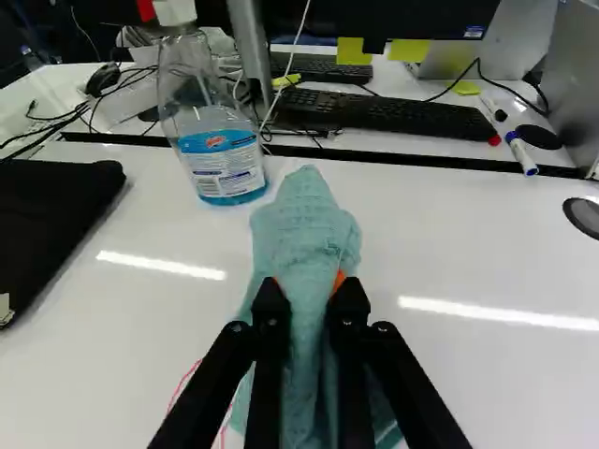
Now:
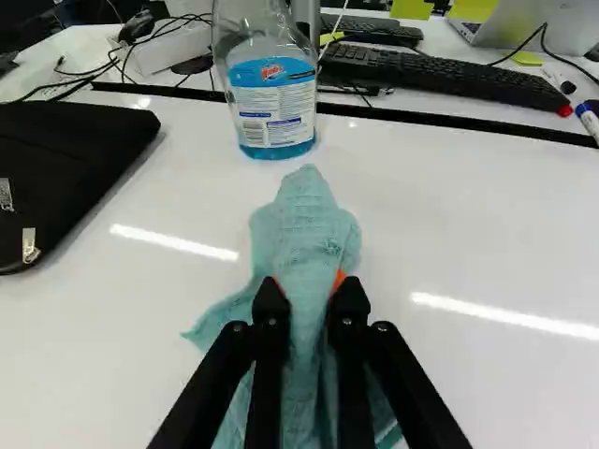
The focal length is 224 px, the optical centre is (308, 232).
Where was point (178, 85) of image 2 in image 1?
[144, 133]
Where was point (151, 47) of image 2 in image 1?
[117, 97]
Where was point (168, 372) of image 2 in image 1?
[129, 418]
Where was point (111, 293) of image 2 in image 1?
[79, 347]
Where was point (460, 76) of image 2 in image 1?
[399, 116]
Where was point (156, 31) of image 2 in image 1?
[122, 81]
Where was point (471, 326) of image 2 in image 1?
hidden
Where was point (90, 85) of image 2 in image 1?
[58, 134]
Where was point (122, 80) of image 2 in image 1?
[89, 131]
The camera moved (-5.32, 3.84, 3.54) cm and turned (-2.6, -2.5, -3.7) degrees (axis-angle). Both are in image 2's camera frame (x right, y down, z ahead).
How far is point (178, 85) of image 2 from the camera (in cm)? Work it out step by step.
Match in image 1: (144, 133)
Lens distortion: small
Corrected for the turn = (144, 133) rotated by (2.6, 2.5, 3.7) degrees = (162, 114)
Shift in y = 114 − 85 = 29 px
Pixels from centre = 114 − 232 = -118 px
Depth = (focal length × move down − pixels from centre × move ahead) ÷ shift = (224 × 3.84 − (-118) × 3.54) ÷ 29 = (860.16 − (-417.72)) ÷ 29 = 1277.88 ÷ 29 = 44.1 cm
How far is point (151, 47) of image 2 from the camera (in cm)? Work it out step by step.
Match in image 1: (117, 97)
Lens distortion: too large to triangulate
Depth by eye ≈ 43.5 cm
